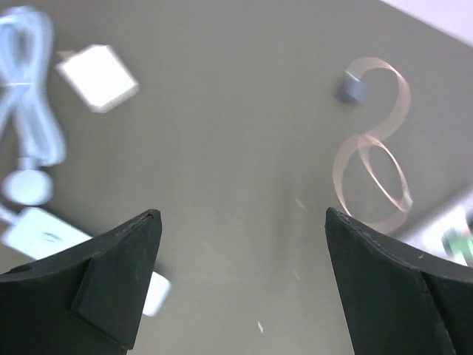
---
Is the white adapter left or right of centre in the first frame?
left

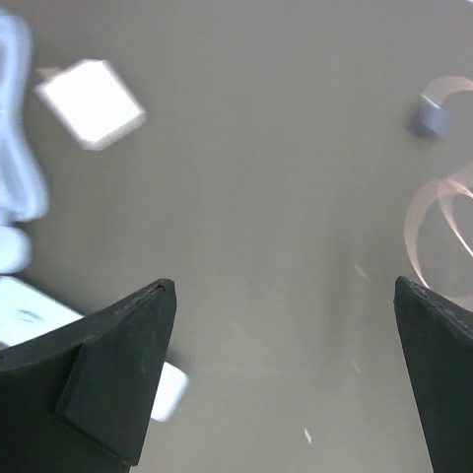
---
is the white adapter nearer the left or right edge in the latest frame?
left

